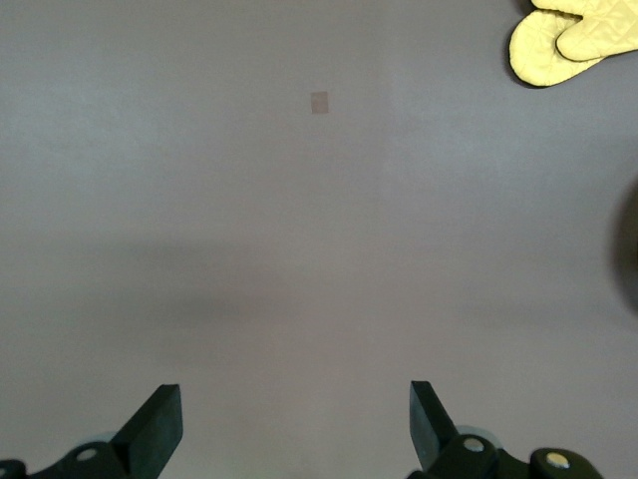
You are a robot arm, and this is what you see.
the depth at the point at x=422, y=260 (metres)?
0.580m

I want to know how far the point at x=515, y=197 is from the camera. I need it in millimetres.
564mm

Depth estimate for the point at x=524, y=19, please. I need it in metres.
0.515m

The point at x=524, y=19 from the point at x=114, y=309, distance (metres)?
0.726m

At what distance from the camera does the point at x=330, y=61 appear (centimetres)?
53.7cm

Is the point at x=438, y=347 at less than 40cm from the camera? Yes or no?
no

